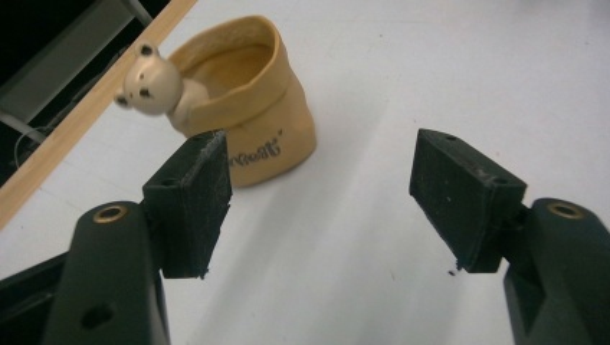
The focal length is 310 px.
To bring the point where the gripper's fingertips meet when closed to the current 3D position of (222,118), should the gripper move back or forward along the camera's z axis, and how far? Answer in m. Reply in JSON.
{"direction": "forward", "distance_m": 0.050}

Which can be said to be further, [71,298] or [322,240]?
[322,240]

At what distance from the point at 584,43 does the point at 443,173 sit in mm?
185

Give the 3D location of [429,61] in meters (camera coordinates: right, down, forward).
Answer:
(0.090, -0.081, 0.225)

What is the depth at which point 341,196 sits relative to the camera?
19.1 centimetres

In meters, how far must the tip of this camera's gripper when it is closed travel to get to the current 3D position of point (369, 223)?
0.083

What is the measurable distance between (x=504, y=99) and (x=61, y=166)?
1.231 feet

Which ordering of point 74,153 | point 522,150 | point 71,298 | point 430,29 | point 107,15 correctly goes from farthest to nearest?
point 107,15
point 74,153
point 430,29
point 522,150
point 71,298

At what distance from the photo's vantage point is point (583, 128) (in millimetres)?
168

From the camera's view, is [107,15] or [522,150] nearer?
[522,150]

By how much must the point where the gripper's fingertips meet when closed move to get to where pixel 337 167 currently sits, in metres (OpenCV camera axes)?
(0.016, 0.001, 0.095)

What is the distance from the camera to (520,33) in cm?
21.3

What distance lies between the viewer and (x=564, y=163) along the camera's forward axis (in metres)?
0.162

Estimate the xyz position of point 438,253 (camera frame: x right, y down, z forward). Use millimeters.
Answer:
(68, 41, 159)

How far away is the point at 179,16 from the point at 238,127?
32.4cm

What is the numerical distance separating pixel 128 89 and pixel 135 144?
6.18 inches

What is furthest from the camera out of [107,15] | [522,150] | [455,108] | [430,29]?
[107,15]

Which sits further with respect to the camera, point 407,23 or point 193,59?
point 407,23

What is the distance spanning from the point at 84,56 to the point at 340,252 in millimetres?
1721

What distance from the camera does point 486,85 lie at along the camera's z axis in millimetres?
200

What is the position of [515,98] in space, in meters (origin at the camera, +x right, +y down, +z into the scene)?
(0.129, -0.046, 0.189)

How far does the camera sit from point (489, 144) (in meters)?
0.180

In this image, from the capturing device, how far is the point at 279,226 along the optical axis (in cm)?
19.4

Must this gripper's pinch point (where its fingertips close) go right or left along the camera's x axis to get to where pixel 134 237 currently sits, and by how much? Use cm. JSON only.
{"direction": "left", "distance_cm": 4.1}

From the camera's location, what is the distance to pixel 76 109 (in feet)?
1.258

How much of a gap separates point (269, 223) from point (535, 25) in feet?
0.740

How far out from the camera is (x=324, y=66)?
256 millimetres
